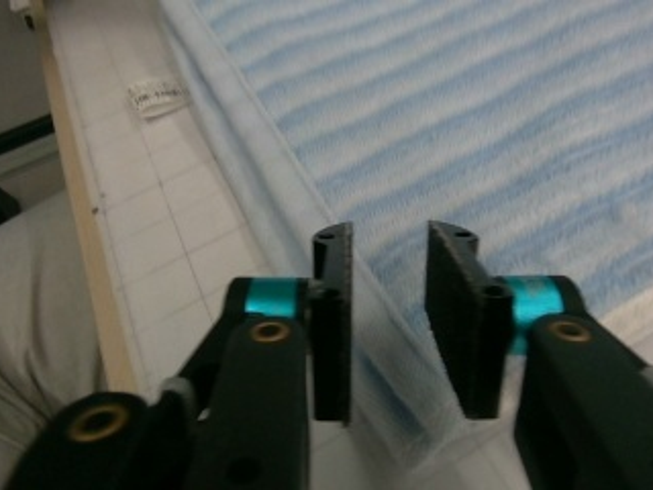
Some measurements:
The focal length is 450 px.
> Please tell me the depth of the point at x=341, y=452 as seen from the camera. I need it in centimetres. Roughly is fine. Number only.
11
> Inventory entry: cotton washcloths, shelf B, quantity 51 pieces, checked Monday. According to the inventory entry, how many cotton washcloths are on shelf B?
51 pieces
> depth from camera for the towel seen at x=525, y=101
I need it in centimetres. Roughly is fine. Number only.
17
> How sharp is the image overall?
The image is somewhat soft and blurry, with little fine detail.
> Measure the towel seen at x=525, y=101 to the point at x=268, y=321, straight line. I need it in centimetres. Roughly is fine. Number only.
15
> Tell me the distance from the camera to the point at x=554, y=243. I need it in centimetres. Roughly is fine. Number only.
13
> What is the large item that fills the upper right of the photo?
It is a blue and white striped towel.
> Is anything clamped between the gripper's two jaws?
No, the jaws are open with nothing clamped between them.
